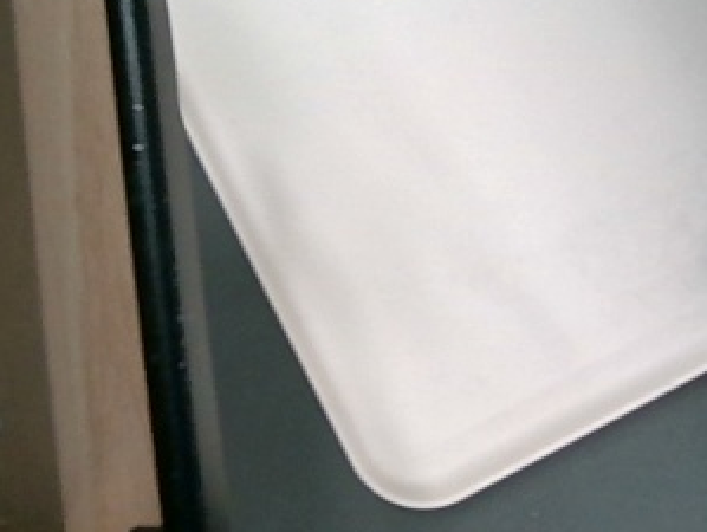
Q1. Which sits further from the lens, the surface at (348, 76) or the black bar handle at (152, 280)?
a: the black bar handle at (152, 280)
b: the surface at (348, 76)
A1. b

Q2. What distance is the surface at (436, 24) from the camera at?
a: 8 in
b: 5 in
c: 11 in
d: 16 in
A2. d

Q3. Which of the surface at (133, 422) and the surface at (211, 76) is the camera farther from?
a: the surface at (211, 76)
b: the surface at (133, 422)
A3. a

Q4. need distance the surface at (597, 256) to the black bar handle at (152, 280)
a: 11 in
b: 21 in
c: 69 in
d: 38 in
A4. a

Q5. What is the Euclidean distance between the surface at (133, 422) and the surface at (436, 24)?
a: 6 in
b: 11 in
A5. b

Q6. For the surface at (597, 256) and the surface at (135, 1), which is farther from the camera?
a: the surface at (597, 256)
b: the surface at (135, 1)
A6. a

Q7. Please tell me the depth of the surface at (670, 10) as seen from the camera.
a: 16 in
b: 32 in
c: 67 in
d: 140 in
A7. a

